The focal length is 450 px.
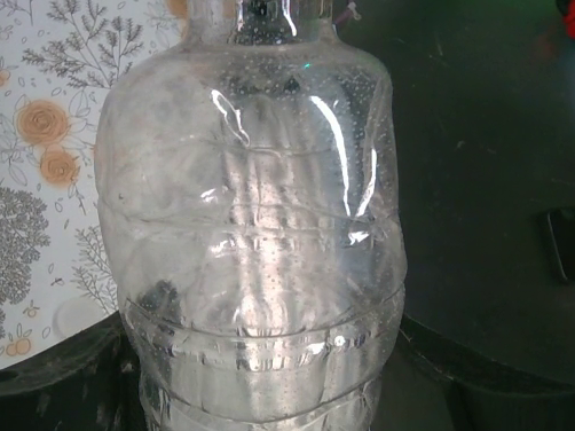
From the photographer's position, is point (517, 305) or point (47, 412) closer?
point (47, 412)

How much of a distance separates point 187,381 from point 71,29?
411 mm

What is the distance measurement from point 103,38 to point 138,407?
1.254 feet

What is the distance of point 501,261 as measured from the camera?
18.25 inches

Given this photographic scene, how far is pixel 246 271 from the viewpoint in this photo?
2.68 inches

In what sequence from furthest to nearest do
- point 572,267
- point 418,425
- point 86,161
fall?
1. point 572,267
2. point 86,161
3. point 418,425

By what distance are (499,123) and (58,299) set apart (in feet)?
1.58

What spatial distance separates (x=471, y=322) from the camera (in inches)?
17.04

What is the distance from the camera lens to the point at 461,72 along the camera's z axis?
52.0cm

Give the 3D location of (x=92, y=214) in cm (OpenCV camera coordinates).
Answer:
(-15.7, 0.0, 35.1)

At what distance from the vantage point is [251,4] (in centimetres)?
7.3

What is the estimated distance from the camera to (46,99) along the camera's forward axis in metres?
0.36

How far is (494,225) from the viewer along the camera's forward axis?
474mm

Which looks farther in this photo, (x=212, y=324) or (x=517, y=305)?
(x=517, y=305)

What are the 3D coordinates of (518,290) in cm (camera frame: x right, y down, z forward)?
(23.1, 7.6, 46.0)

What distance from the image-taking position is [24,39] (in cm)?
37.4

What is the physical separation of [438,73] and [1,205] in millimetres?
448
